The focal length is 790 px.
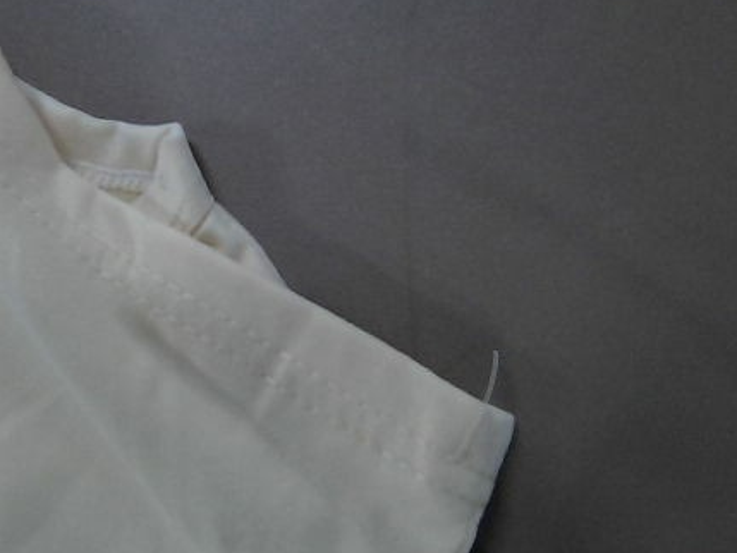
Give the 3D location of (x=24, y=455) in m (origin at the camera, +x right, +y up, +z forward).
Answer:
(-0.079, -0.042, 0.179)

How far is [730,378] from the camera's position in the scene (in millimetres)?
168

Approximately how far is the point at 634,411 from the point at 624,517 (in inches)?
0.85

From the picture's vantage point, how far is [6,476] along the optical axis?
0.179m

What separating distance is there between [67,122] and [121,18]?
3.0cm

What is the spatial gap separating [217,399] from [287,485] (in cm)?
2.4

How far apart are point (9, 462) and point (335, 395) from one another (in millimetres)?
78

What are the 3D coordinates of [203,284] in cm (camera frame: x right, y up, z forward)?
(-3.8, -0.2, 17.9)

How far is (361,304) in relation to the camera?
17.9cm

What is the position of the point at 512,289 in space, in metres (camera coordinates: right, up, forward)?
(0.031, -0.003, 0.175)

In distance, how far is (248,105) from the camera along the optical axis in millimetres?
186

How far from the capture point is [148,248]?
7.15 inches

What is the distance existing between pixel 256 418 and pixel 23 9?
0.396ft

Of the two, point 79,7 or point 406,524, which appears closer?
point 406,524

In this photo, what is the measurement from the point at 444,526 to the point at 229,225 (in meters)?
0.081

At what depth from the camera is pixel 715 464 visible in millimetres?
167

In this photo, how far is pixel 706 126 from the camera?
0.173 meters

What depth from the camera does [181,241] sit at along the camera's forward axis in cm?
18.0

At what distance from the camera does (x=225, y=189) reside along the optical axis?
0.607ft
